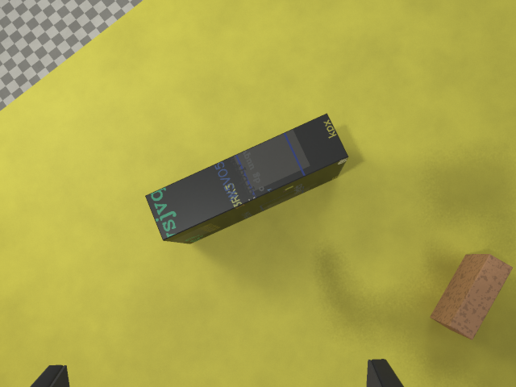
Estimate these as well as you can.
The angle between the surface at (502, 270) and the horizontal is 0 deg.
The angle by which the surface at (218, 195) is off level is 0 deg.
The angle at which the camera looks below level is 80 deg.
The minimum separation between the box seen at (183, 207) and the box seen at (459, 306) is 14.7 cm.
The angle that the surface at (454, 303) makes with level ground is 90 deg.
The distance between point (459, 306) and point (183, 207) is 25.1 cm.
